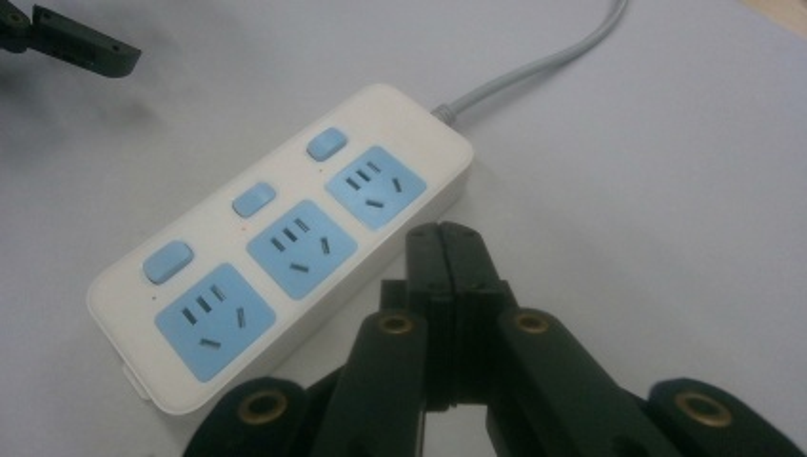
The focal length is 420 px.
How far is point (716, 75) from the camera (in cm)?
26.6
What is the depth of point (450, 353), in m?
0.082
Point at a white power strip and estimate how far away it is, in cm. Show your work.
Location: (223, 292)
Endpoints: (124, 364), (452, 132)
Span in pixels = √((452 − 124)² + (364 − 132)²) = 402 px
Actual span ≈ 16.6 cm
Depth = focal length × actual span ÷ span in pixels = 420 × 16.6 ÷ 402 = 17.3 cm
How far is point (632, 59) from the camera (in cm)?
27.1
